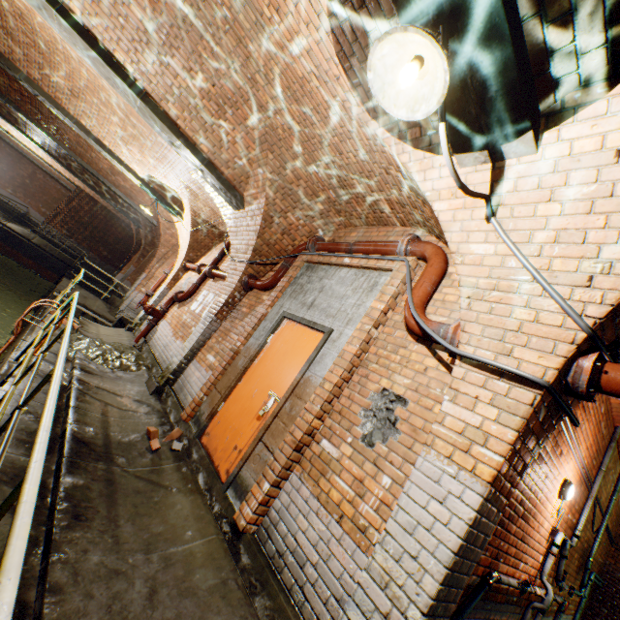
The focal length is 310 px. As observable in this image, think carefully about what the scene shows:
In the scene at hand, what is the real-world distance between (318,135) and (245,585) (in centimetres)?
479

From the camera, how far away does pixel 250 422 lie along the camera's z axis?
390cm

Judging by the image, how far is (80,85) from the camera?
698cm

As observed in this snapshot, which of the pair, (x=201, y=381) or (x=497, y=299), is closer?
(x=497, y=299)

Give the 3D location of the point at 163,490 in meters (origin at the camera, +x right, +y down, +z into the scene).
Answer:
(-1.65, 2.03, 3.48)

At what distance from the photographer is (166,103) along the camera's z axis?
489 centimetres

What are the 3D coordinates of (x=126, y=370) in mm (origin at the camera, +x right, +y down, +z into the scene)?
(-3907, 1289, 6598)

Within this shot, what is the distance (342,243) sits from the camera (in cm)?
480

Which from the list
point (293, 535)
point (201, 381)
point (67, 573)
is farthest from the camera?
point (201, 381)

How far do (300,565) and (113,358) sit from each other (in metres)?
5.88

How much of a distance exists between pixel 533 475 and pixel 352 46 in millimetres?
4330

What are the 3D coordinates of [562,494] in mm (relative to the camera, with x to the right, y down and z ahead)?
(3102, 2268, 3811)

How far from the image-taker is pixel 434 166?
2.75m

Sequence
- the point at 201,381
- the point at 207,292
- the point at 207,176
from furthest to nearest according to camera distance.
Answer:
the point at 207,292 > the point at 207,176 > the point at 201,381

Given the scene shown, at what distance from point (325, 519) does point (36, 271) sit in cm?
2235

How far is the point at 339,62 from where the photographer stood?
2.81 meters

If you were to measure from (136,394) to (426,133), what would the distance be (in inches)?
235

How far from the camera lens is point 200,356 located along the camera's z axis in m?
6.04

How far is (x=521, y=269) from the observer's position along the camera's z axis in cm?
228

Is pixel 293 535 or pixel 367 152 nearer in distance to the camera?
pixel 293 535

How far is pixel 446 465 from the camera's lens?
7.04 feet

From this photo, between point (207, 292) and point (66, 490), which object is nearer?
point (66, 490)

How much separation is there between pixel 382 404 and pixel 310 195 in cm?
356
